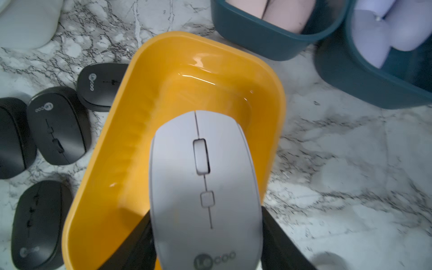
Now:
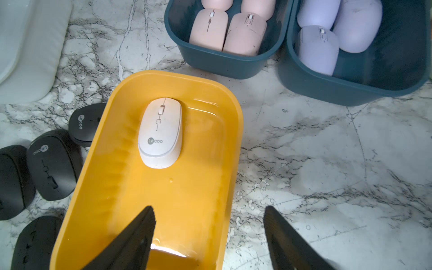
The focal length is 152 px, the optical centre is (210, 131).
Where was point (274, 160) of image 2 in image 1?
[297, 154]
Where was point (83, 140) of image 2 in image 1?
[93, 103]
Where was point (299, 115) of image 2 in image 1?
[331, 110]
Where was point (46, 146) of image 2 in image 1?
[50, 105]
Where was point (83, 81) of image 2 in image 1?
[92, 33]
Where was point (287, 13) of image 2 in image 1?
out of view
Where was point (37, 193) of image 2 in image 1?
[39, 154]
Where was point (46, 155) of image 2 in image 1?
[51, 115]
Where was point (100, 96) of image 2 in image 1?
[113, 55]
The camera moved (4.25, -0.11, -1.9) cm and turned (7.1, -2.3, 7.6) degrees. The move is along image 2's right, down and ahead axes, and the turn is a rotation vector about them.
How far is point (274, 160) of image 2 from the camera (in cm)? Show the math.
Same point in image 1: (297, 154)
Lens distortion: small
Without the rotation = (297, 154) rotated by (-7.1, 2.3, -7.6) degrees = (311, 162)
Shift in x = 311 - 274 = 37 px
Pixels from centre = 311 - 210 = 101 px
Depth = (focal length × move right - pixels from centre × move ahead) / shift = (152 × 4.25 - 101 × (-1.9)) / 37 = (646 - (-191.9)) / 37 = 837.9 / 37 = 22.6 cm
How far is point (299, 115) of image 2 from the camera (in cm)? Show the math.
Same point in image 1: (331, 110)
Lens distortion: small
Without the rotation = (331, 110) rotated by (-7.1, 2.3, -7.6) degrees = (337, 112)
Shift in x = 337 - 299 = 38 px
Pixels from centre = 337 - 210 = 127 px
Depth = (focal length × move right - pixels from centre × move ahead) / shift = (152 × 4.25 - 127 × (-1.9)) / 38 = (646 - (-241.3)) / 38 = 887.3 / 38 = 23.3 cm
